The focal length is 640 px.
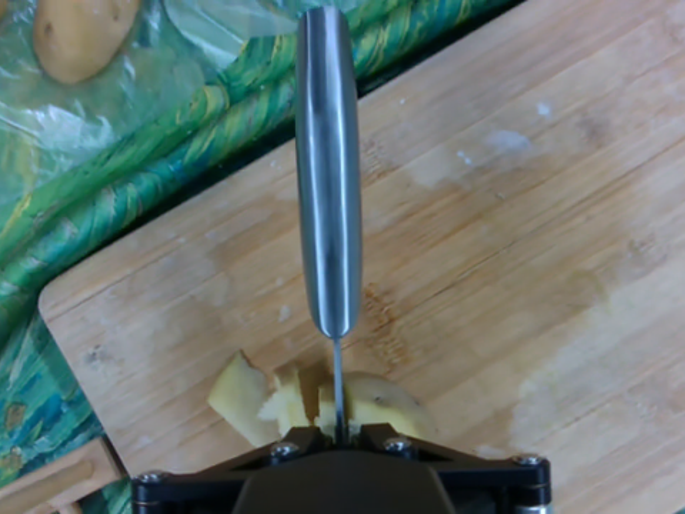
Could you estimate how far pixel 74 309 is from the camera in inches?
11.75

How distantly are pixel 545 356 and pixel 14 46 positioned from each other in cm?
29.3

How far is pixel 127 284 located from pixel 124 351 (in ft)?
0.10

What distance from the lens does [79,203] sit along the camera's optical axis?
29.7 centimetres

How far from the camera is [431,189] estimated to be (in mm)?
292

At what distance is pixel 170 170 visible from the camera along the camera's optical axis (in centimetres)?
28.7

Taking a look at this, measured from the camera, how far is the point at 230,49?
0.31 m

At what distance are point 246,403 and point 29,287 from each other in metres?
0.11

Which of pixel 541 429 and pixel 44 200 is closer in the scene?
pixel 541 429

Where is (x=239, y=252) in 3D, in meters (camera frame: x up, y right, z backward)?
(0.002, -0.047, -0.295)

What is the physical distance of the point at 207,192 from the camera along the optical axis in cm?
29.6

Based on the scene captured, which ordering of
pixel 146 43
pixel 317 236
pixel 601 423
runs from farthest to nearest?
1. pixel 146 43
2. pixel 601 423
3. pixel 317 236

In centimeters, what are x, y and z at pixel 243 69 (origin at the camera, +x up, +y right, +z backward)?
(8.9, -4.7, -30.9)

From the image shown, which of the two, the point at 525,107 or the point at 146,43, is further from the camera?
the point at 146,43

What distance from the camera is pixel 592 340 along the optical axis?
0.28 meters

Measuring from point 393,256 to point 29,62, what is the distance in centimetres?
20.2

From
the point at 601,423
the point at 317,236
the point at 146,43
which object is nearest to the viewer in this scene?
the point at 317,236

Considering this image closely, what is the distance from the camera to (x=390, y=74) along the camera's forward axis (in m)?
0.30

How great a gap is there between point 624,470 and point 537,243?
105 mm

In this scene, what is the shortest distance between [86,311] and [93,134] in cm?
8.6

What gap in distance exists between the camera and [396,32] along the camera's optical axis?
28.5 centimetres

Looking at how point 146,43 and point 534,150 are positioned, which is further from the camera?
point 146,43

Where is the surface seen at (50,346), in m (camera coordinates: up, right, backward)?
(-0.042, -0.138, -0.307)
